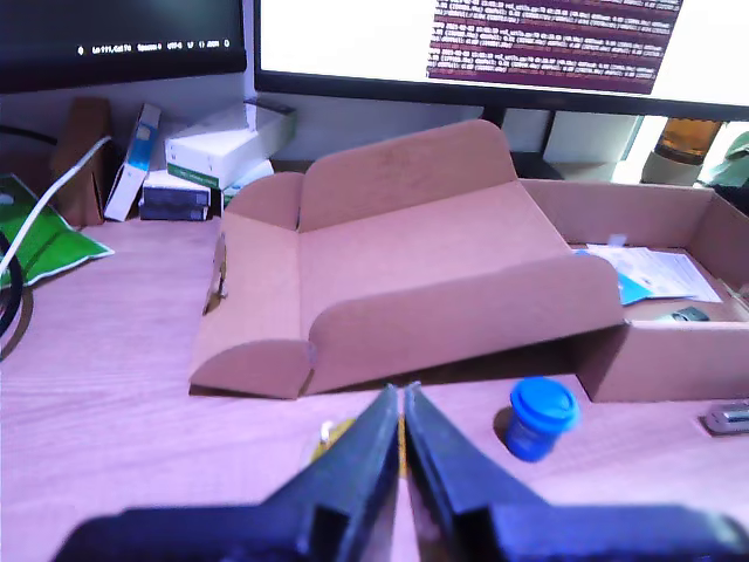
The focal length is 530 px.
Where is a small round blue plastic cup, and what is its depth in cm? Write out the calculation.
Location: (544, 409)
Edge pixels: (506, 446), (563, 386)
Size in pixels = sqrt((563 - 506)^2 + (446 - 386)^2) = 83 px
Real size ≈ 4.8 cm
Depth = focal length * real size / size in pixels = 530 * 4.8 / 83 = 30.7 cm
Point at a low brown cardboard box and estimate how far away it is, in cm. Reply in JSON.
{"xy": [646, 360], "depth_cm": 33.4}
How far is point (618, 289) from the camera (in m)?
0.303
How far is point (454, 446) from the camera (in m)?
0.098
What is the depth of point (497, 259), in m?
0.388
